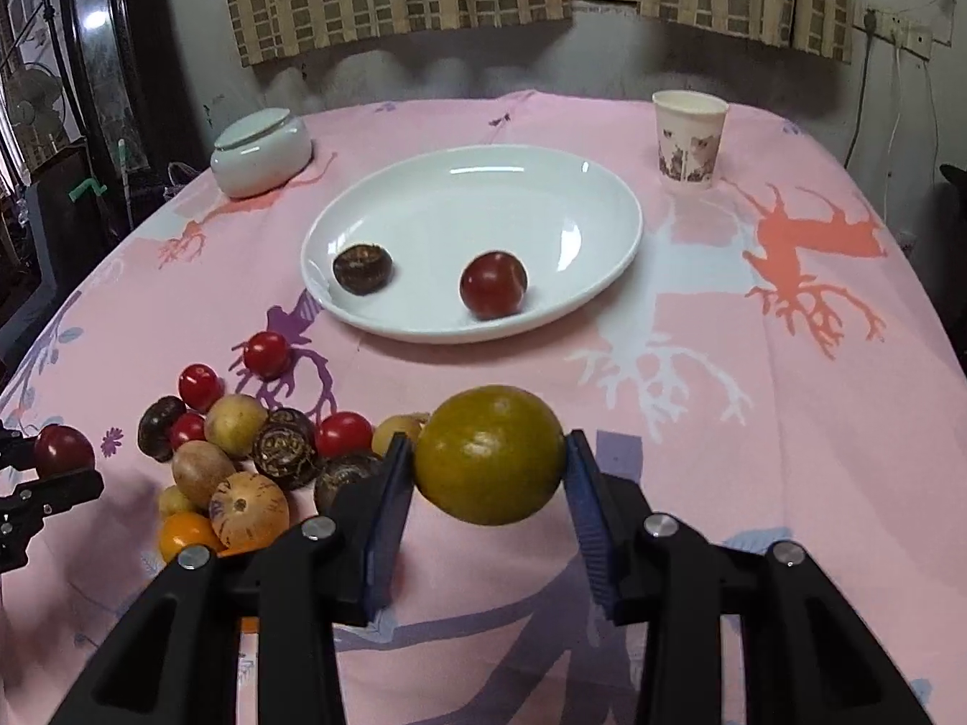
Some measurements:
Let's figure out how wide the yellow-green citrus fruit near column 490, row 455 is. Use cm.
3.7 centimetres

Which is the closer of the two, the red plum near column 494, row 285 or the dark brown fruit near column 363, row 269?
the red plum

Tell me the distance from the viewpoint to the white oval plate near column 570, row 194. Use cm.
36.3 centimetres

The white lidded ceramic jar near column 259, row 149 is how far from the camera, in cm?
44.4 centimetres

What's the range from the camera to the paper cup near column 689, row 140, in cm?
33.4 centimetres

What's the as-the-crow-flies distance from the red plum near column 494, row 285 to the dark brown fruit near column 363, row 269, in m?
0.099 metres

